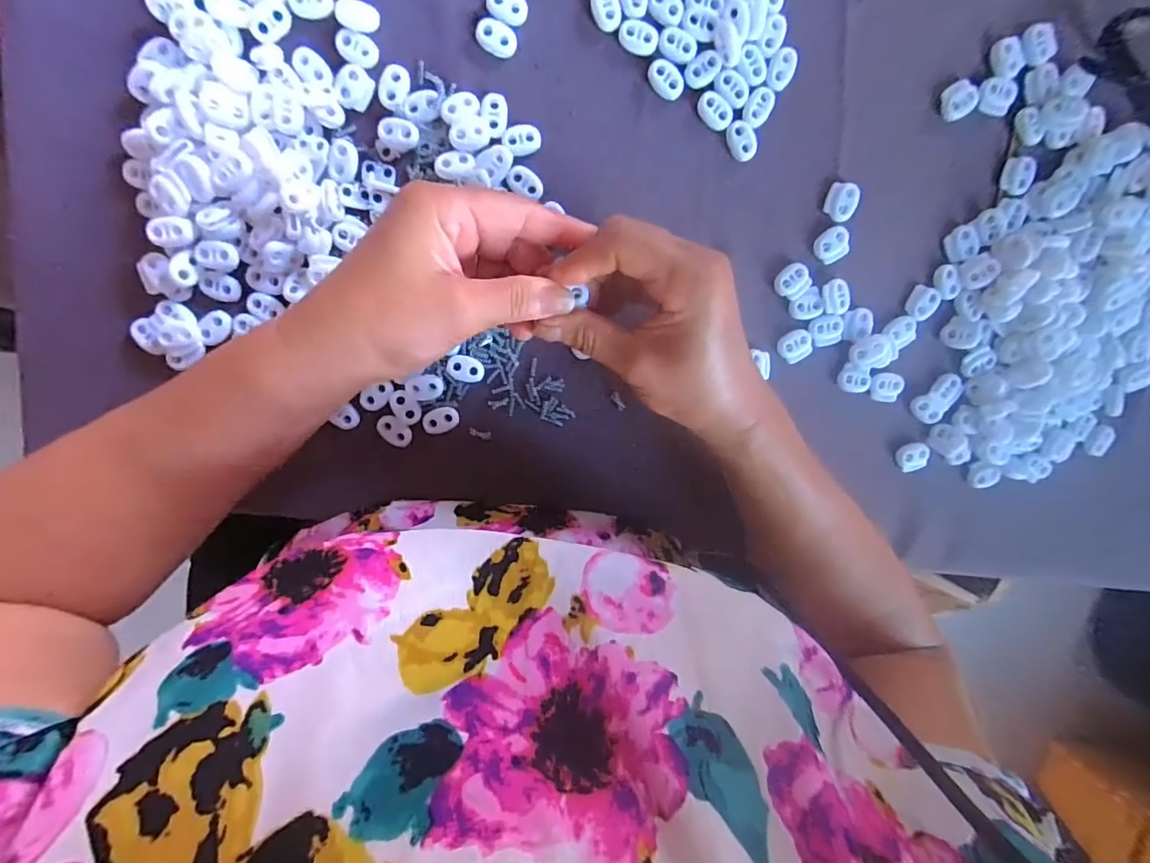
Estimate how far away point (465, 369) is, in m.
0.31
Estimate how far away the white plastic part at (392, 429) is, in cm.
31.9
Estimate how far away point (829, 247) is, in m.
0.32
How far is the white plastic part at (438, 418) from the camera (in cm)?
32.4
